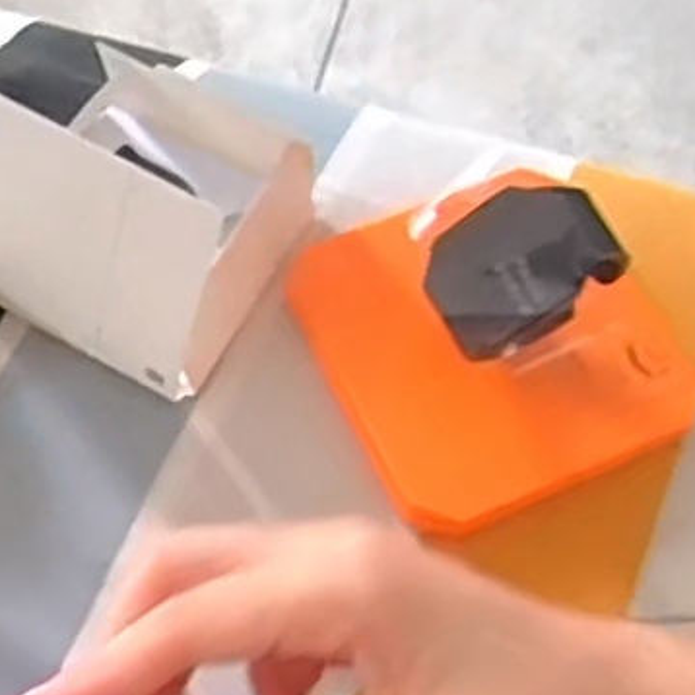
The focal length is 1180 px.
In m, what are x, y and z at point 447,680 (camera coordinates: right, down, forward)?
(0.020, 0.068, 0.247)

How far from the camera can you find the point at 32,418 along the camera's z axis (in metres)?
0.345

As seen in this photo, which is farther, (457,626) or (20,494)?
(20,494)

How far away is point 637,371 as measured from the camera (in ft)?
1.200

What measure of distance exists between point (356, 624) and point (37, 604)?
11.6 centimetres

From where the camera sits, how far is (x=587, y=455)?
0.352m

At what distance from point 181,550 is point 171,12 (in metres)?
0.729

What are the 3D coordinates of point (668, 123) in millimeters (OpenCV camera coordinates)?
(258, -182, 991)

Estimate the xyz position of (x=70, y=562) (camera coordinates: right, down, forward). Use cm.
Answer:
(-7.8, 6.1, 32.9)

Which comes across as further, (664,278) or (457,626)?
(664,278)

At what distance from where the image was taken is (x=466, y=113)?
919 millimetres

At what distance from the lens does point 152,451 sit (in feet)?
1.141

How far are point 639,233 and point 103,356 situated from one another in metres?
0.175

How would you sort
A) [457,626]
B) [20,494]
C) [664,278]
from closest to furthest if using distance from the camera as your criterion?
[457,626], [20,494], [664,278]

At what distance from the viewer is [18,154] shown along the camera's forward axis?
0.310m

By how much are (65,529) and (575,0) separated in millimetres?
763

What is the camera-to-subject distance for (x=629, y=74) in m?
0.978

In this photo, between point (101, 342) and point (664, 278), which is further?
point (664, 278)

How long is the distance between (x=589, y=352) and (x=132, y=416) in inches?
5.45

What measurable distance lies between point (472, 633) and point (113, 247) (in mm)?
141

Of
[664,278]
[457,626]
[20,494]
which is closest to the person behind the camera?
[457,626]

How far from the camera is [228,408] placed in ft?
1.167

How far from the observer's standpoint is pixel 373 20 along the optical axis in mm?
940
